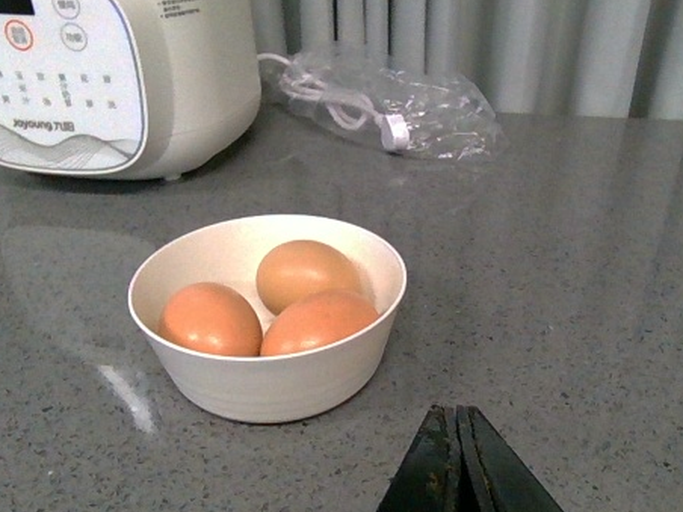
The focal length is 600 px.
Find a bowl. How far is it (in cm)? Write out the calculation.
Position in the image: (260, 390)
Edge pixels: (133, 318), (393, 318)
Size in pixels = 393 - 133 = 260 px
Real size ~ 10.4 cm
Distance from the camera = focal length * real size / size in pixels = 600 * 10.4 / 260 = 24.0 cm
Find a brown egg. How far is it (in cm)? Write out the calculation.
Position in the image: (206, 317)
Edge pixels: (163, 308), (260, 327)
Size in pixels = sqrt((260 - 163)**2 + (327 - 308)**2) = 99 px
Real size ~ 4.2 cm
Distance from the camera = focal length * real size / size in pixels = 600 * 4.2 / 99 = 25.5 cm
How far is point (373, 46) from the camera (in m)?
0.631
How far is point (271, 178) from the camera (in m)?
0.484
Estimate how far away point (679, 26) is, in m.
0.619
